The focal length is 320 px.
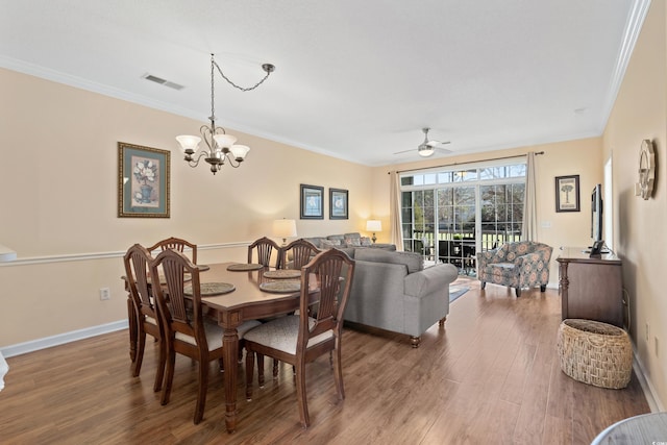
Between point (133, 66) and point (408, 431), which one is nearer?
point (408, 431)

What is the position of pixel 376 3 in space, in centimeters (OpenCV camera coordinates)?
(29, -148, 219)

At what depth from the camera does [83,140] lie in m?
3.37

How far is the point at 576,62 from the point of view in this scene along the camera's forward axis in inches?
117

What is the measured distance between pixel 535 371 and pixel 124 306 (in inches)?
164

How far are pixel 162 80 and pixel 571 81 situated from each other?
4301mm

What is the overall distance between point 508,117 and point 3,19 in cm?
533

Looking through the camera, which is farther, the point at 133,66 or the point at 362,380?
the point at 133,66

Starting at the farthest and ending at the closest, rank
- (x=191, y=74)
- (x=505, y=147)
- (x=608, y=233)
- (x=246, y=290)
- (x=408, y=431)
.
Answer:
(x=505, y=147), (x=608, y=233), (x=191, y=74), (x=246, y=290), (x=408, y=431)

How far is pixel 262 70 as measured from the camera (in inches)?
124

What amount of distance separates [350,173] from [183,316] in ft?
19.0

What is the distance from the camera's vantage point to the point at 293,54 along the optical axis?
9.33 ft

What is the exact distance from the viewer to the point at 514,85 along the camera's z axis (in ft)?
11.5

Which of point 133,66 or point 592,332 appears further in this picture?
point 133,66

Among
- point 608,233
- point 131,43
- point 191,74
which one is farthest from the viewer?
point 608,233

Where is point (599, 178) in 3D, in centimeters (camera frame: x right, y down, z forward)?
(440, -72, 534)

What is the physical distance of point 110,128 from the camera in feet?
11.7

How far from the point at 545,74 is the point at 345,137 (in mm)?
3061

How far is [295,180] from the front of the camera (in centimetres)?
589

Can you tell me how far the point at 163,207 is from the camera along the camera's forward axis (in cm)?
400

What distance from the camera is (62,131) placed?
3234 millimetres

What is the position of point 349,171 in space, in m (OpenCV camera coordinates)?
(0.37, -1.17, 7.38)

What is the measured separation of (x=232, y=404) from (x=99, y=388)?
125 cm
